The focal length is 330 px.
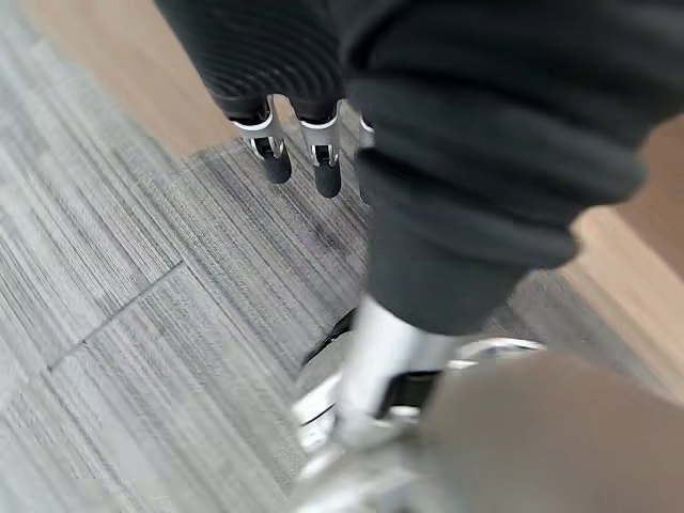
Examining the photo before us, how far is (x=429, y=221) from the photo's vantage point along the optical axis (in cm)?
6.3

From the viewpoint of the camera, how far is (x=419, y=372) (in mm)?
107

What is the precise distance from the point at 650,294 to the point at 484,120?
1.744 feet

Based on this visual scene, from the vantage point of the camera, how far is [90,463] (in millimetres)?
516

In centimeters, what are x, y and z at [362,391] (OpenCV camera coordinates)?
(0.5, 4.2, 12.2)

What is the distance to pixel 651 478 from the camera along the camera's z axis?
0.127 metres

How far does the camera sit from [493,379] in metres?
0.161

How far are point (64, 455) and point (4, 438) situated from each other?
0.107 meters

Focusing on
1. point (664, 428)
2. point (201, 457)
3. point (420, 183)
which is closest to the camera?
point (420, 183)

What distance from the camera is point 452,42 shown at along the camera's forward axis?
0.153 feet

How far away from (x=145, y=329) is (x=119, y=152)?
313 millimetres

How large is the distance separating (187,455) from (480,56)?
2.031 feet

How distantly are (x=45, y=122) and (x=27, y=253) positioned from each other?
0.787 feet

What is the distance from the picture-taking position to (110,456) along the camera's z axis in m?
0.517

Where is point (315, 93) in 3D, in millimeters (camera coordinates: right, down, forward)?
(-8, -45, 82)

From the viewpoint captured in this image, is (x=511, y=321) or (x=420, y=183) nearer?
(x=420, y=183)

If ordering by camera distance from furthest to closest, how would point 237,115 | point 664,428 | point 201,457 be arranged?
point 201,457, point 664,428, point 237,115

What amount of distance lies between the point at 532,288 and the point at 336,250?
31.7 centimetres

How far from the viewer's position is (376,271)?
8.7 cm

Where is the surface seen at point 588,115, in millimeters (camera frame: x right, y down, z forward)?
(33, -22, 46)

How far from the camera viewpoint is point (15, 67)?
61.1cm

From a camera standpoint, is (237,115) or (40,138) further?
(40,138)
